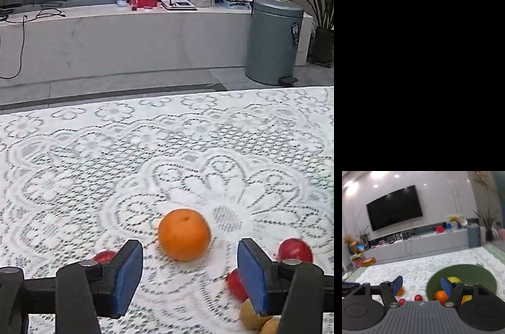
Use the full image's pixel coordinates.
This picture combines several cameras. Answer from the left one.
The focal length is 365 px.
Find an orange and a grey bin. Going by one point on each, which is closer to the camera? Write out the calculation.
Orange: at (184, 234), depth ≈ 30.6 cm
Grey bin: at (274, 41), depth ≈ 164.8 cm
Depths: 30.6 < 164.8
Closer to the camera: orange
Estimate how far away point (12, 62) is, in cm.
152.1
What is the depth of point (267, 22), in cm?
161.0
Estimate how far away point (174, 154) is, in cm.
46.4
